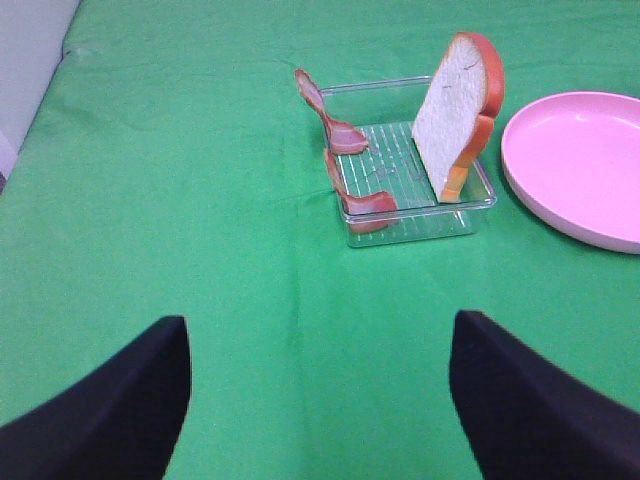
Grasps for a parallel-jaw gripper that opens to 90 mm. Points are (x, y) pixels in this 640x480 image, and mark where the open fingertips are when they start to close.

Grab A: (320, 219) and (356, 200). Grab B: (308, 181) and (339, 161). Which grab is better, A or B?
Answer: A

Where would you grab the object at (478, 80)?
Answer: [[306, 185], [356, 181]]

